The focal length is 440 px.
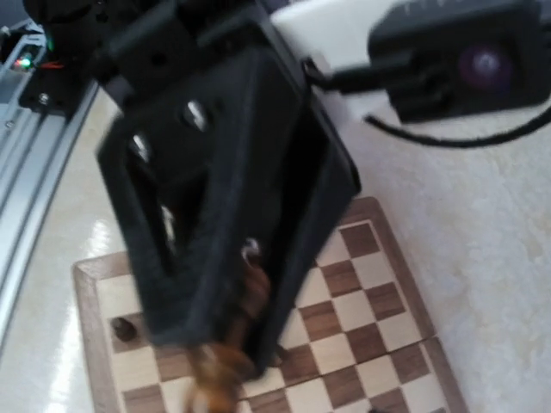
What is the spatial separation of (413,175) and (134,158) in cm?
39.6

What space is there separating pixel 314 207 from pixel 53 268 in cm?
32.6

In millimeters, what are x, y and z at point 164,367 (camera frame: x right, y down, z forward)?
(-82, 124, 322)

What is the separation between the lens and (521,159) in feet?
1.674

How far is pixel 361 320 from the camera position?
1.184ft

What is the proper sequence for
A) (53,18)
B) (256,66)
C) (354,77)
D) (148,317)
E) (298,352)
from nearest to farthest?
(148,317)
(256,66)
(354,77)
(298,352)
(53,18)

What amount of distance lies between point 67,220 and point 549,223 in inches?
20.83

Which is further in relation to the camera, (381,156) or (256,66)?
(381,156)

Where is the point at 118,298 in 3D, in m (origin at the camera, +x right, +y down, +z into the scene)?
(-0.125, 0.075, 0.343)

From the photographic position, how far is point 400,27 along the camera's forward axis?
114mm

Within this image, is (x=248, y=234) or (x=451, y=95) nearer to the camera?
(x=248, y=234)

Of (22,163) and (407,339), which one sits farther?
(22,163)

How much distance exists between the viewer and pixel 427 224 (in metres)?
0.445

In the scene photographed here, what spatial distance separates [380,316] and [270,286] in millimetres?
283

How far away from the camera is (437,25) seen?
10.9 centimetres

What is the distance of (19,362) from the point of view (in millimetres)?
328

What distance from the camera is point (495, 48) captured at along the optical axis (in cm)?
10.7

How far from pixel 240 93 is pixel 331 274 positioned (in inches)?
11.21

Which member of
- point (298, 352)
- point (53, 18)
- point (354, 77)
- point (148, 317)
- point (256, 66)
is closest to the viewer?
point (148, 317)

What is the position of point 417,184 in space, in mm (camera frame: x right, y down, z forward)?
(161, -24, 467)

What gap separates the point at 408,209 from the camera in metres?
0.451

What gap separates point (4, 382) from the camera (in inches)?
12.53

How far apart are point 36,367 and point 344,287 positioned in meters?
0.271
